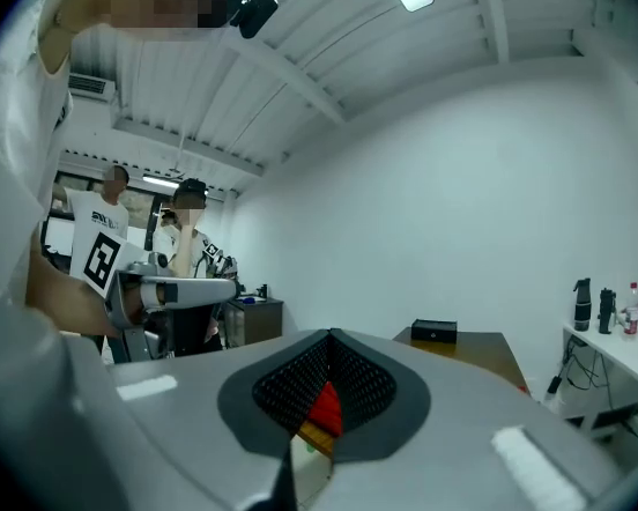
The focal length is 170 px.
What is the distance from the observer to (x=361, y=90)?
49.03 inches

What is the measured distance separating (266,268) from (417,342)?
195.5 cm

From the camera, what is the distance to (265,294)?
2.199 meters

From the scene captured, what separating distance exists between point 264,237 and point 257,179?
1.231 metres

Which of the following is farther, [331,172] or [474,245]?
[331,172]

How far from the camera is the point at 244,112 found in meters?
1.577

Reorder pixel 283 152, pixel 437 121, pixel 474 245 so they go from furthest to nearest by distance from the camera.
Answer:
pixel 283 152 > pixel 437 121 > pixel 474 245

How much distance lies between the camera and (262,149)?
2257 millimetres

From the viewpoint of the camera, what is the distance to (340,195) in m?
1.495

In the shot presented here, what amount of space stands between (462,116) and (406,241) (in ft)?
3.294

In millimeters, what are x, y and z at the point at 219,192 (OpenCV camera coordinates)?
(-2257, -1383, 3530)

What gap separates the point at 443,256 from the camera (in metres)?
0.899

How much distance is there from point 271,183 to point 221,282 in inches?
102.72

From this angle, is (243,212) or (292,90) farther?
(243,212)

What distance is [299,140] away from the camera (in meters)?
2.063

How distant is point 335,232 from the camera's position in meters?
1.506

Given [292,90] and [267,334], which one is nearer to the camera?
[292,90]

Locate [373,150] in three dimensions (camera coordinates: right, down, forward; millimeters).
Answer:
(449, -876, 1275)

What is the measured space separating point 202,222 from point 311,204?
291.9 centimetres

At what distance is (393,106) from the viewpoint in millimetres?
1150

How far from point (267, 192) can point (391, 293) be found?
2230mm

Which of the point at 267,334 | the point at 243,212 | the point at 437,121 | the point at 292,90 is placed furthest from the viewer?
the point at 243,212

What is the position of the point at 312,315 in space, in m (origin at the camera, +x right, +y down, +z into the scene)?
(-0.064, 0.566, 1.622)
